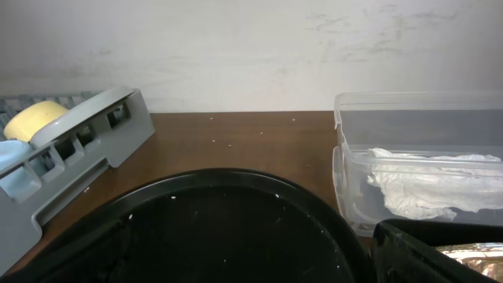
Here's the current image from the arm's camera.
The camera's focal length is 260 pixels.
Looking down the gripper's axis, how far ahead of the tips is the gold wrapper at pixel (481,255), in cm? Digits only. 9.2
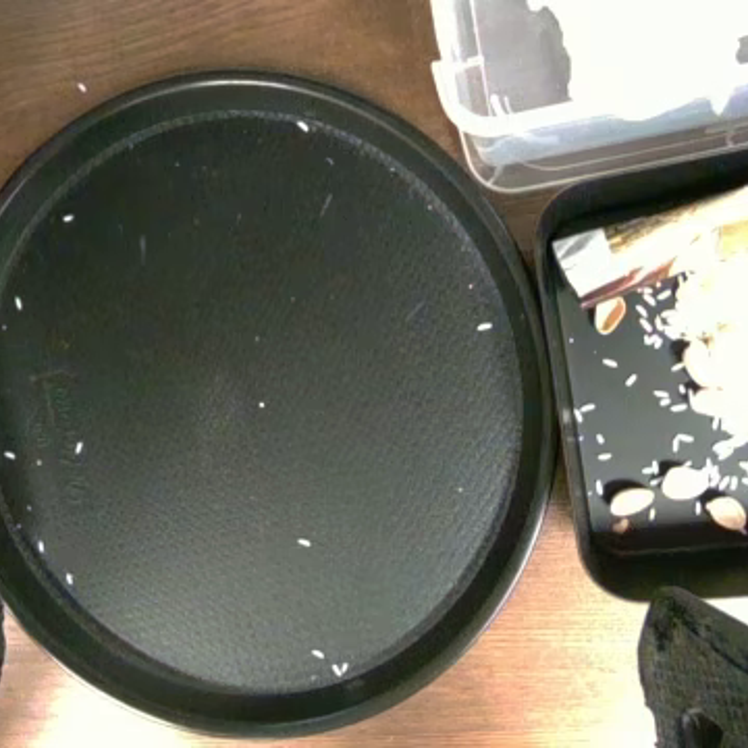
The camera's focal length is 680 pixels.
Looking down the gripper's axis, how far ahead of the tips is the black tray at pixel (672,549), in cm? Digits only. 18.7
